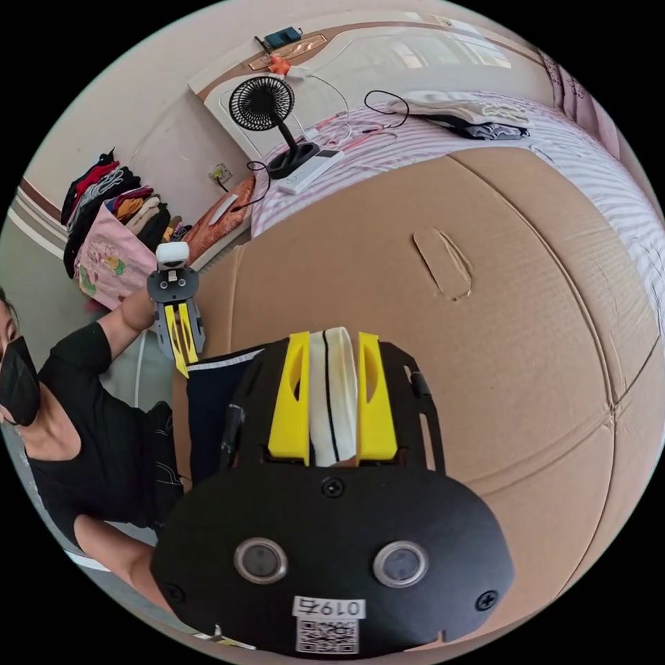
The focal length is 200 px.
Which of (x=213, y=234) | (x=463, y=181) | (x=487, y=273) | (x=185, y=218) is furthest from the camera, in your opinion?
(x=185, y=218)

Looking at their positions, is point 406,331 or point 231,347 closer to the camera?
point 406,331

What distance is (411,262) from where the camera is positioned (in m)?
0.29

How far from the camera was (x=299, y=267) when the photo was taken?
1.296ft

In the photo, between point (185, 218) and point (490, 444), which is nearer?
point (490, 444)

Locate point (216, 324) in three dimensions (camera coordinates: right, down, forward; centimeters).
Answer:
(-29.8, -2.3, 45.2)

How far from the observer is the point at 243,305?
429 millimetres

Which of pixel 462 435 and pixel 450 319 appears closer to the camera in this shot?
pixel 462 435

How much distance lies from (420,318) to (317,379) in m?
0.17

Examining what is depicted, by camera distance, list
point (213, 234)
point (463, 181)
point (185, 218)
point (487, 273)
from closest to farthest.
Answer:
point (487, 273) < point (463, 181) < point (213, 234) < point (185, 218)

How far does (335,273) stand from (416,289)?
0.15 m

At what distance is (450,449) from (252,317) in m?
0.42

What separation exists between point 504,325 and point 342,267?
0.918ft

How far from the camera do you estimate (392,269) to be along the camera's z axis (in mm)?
303

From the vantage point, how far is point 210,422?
1.016ft

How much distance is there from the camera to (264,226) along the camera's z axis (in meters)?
0.56

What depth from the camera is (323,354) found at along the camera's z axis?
0.27 m

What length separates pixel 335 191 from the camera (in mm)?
475

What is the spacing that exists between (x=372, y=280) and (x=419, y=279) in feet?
0.25

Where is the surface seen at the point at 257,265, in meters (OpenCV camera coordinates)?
(-0.195, -0.174, 0.469)

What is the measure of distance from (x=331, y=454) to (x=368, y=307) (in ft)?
0.71

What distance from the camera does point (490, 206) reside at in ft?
0.85

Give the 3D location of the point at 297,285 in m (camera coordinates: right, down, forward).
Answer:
(-0.069, -0.093, 0.377)
